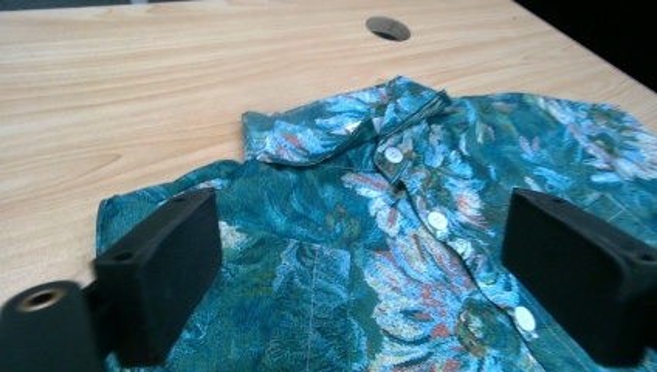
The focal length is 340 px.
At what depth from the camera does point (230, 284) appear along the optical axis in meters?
0.150

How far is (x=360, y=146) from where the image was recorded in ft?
0.744

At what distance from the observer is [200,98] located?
0.241m

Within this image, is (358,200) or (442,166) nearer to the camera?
(358,200)

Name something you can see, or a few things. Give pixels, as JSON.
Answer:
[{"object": "collar", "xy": [349, 129]}]

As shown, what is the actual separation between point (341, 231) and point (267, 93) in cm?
13.1

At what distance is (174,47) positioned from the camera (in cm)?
27.0

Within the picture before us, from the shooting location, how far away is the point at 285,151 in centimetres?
20.9

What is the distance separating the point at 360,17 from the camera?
1.179ft

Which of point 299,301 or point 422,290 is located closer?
point 299,301

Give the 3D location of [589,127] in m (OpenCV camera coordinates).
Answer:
(0.240, -0.054, 0.307)

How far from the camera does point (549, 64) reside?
1.236 ft

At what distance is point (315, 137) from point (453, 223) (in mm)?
104

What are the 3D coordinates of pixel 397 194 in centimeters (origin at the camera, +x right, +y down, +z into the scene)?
(4.3, 0.5, 21.3)

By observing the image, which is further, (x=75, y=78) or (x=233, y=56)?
(x=233, y=56)

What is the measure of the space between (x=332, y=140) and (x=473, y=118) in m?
0.117

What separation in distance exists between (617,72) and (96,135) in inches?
20.94

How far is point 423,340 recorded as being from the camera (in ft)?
0.540
